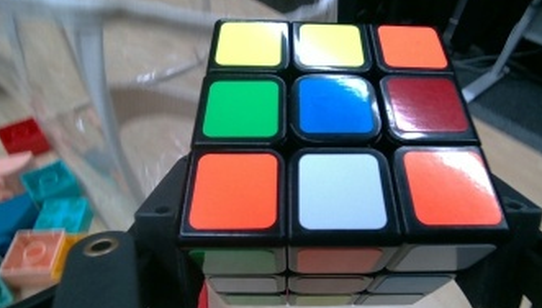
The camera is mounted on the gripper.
camera range gap the surface at <482, 102> over the scrambled puzzle cube seen at <338, 153> (m)	1.53
lens-to-surface at <423, 15> distance (m)	2.04
the surface at <536, 94>/the surface at <252, 99> farther from lens	surface at <536, 94>
the surface at <503, 302> depth value (m)	0.07
distance the scrambled puzzle cube seen at <338, 153> to the surface at <539, 297> (m)	0.04
the surface at <90, 210> camera distance (m)	0.30
distance from camera to the surface at <539, 297> (m)	0.06
est. distance the surface at <482, 102> to the surface at <503, 302> (m)	1.81
